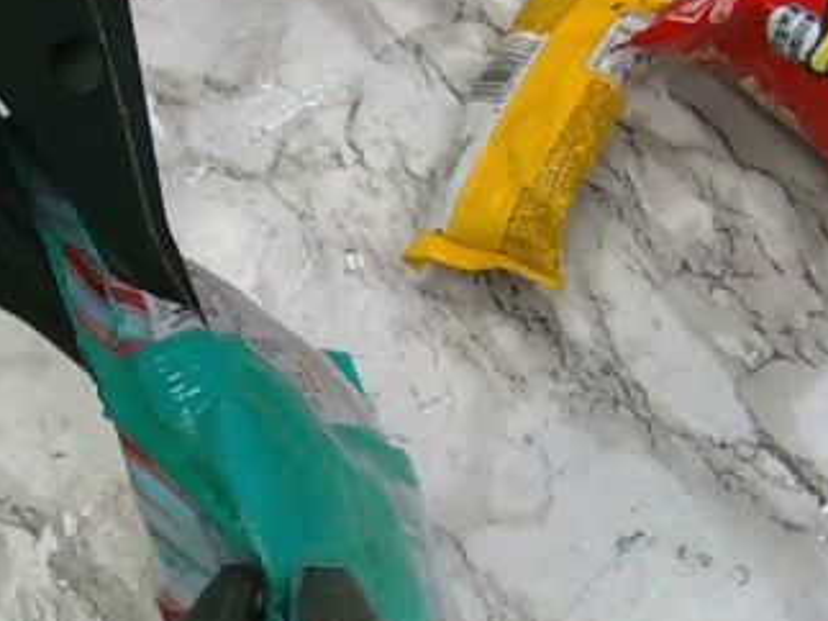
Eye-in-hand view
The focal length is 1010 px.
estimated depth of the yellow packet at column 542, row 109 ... 32 cm
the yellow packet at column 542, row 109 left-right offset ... Right 8 cm
